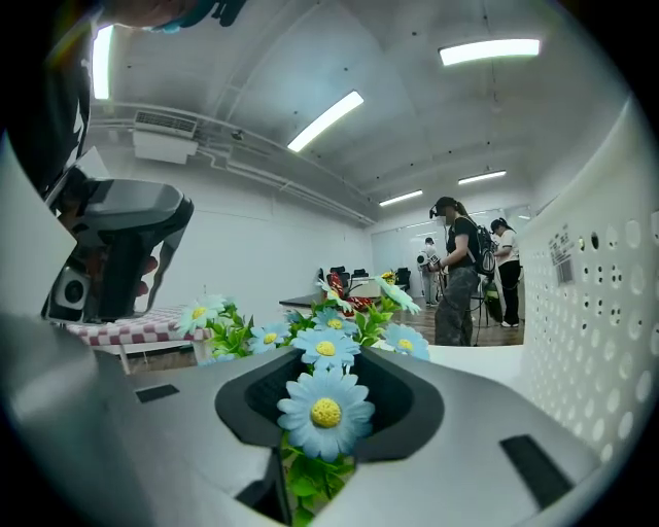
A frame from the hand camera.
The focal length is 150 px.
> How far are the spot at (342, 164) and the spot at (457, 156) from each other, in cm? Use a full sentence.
The vector from the spot at (342, 164) to the spot at (457, 156) has a length of 306.6 cm.
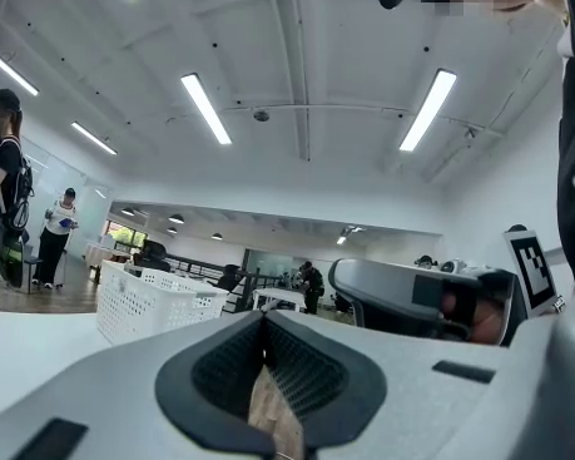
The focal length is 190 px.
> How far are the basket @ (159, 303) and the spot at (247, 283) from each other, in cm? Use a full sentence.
The vector from the basket @ (159, 303) to the spot at (247, 283) has a length of 326.6 cm.
